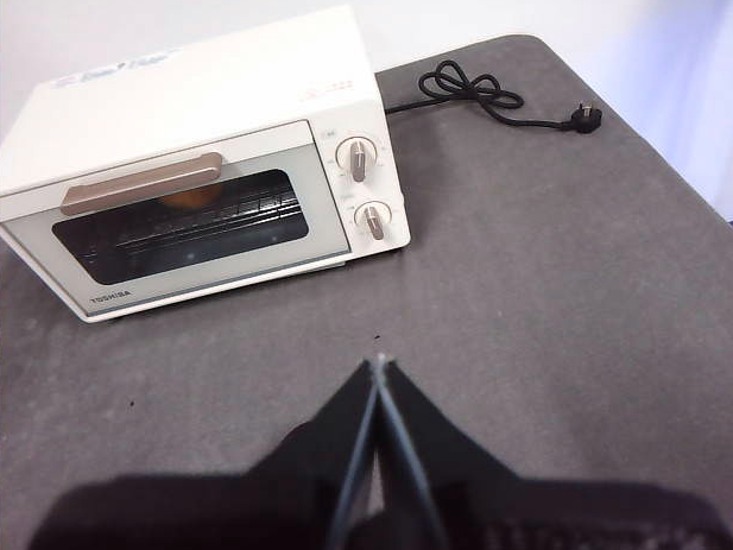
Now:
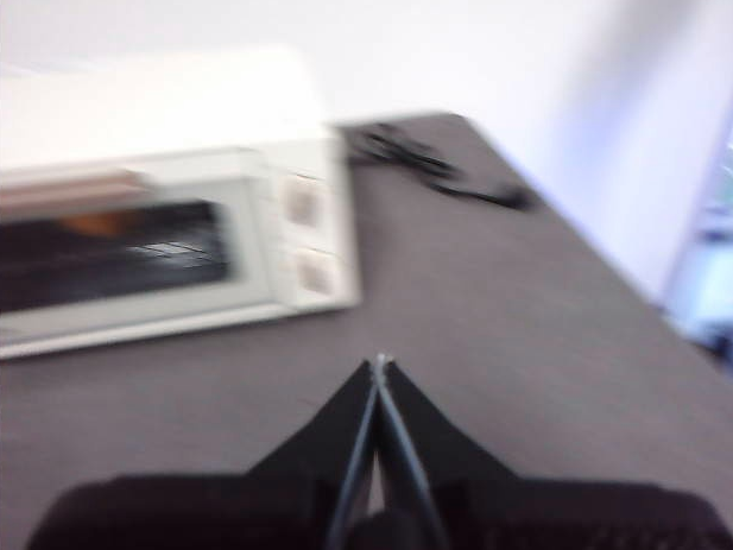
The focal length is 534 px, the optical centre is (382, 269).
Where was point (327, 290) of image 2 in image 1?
[387, 237]
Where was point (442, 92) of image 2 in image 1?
[503, 14]
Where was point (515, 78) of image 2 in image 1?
out of view
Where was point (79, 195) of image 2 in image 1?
[174, 178]
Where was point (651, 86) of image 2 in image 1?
out of view
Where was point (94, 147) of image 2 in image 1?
[180, 134]
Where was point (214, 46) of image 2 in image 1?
[274, 5]
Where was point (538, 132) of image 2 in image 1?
[612, 41]
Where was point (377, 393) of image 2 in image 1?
on the gripper
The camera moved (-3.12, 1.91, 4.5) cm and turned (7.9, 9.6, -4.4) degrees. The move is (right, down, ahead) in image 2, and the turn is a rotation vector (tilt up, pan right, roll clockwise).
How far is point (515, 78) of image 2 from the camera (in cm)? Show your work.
Match in image 1: out of view, so can't triangulate
Depth ≈ 94.1 cm
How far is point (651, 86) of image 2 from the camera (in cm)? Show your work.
Match in image 1: out of view, so can't triangulate
Depth ≈ 102.9 cm
